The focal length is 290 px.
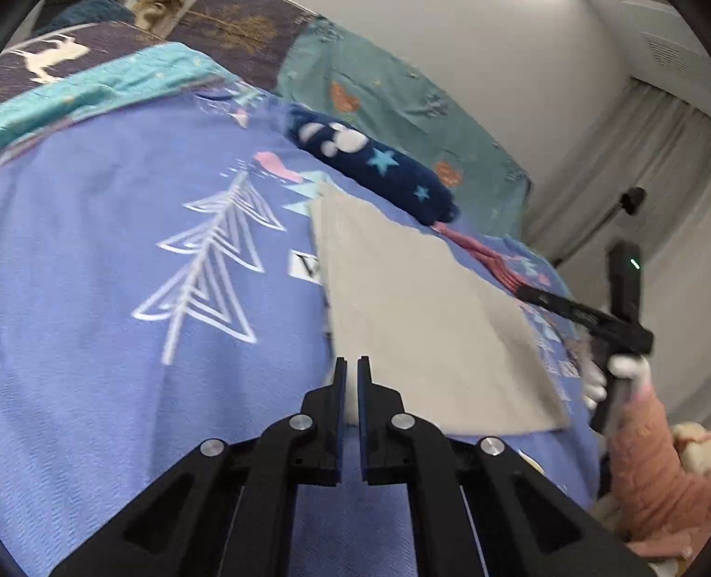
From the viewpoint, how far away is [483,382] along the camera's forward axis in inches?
9.81

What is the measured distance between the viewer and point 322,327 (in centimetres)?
19.5

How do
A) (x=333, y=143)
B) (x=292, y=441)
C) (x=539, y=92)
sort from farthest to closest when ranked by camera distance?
(x=539, y=92) > (x=333, y=143) > (x=292, y=441)

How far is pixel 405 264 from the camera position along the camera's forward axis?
0.306 meters

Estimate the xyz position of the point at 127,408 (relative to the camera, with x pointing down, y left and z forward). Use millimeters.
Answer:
(55, 106, 93)

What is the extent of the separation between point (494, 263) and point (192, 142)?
0.610 metres

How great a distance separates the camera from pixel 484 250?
61.7cm

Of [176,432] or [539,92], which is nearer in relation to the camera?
[176,432]

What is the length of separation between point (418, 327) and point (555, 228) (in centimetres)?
173.2

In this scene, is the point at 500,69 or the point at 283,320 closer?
the point at 283,320

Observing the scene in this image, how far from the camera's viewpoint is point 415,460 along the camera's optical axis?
6.1 centimetres

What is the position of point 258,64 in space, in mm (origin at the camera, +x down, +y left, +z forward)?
(-837, 360, 782)

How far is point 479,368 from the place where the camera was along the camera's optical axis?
26.1cm

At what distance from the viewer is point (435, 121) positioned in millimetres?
1085

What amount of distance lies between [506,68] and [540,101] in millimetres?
320

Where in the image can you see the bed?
(101, 232)

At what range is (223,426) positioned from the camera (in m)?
0.114

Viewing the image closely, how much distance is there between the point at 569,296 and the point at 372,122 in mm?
1130
